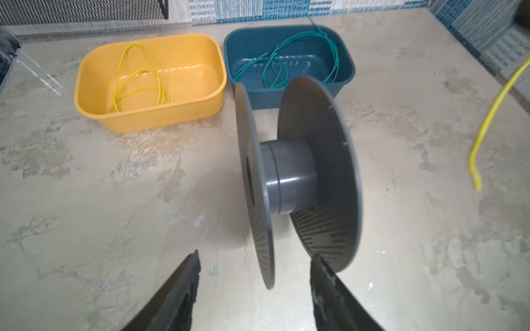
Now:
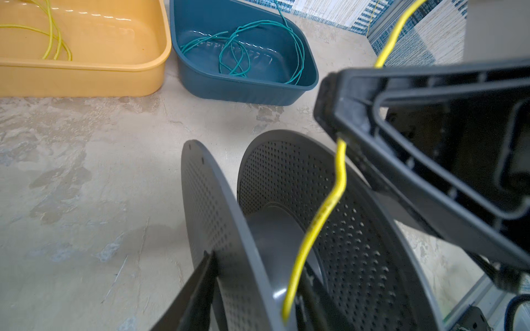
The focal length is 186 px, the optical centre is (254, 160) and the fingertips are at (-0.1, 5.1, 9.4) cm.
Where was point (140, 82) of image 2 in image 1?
[208, 107]
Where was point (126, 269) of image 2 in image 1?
[209, 233]
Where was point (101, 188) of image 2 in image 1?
[192, 180]
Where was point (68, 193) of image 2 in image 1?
[174, 184]
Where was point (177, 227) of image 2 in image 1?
[238, 206]
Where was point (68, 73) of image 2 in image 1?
[169, 110]
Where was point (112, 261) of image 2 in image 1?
[201, 227]
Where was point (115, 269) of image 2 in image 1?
[203, 233]
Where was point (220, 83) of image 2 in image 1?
[264, 96]
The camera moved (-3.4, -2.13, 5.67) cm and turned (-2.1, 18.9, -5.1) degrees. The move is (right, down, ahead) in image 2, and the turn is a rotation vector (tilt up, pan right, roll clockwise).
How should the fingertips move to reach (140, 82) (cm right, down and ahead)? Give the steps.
Match in image 1: (208, 107)
Lens distortion: small
With the camera's turn undone = (208, 107) rotated by (2.1, -18.9, 5.1) degrees = (140, 83)
Disparity in y = 83 − 82 = 1 px, too small to triangulate
Depth ≈ 22.9 cm
Right of the camera ≈ -14.0 cm
Down from the camera ≈ -9.0 cm
Offset = (right, down, depth) − fingertips = (-14.0, -9.0, 22.9) − (-0.1, 5.1, 9.4) = (-13.9, -14.1, 13.5) cm
Is that point where the fingertips would close? no
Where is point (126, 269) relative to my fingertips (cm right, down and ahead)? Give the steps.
Match in image 1: (209, 233)
Lens distortion: small
With the camera's turn undone = (209, 233) rotated by (2.1, -18.9, 5.1) degrees = (129, 228)
Disparity in y = 228 − 269 = -41 px
Pixels from centre = 228 − 160 = 68 px
Depth = (focal length × move down − pixels from centre × move ahead) / disparity = (186 × (-2.13) − 68 × 5.67) / (-41) = (-396.18 − 385.56) / (-41) = -781.74 / (-41) = 19.1 cm
Right of the camera ≈ -13.2 cm
Down from the camera ≈ 10.6 cm
Offset = (right, down, depth) − fingertips = (-13.2, 10.6, 19.1) − (-0.1, 5.1, 9.4) = (-13.1, 5.5, 9.7) cm
Is that point where the fingertips would close? no
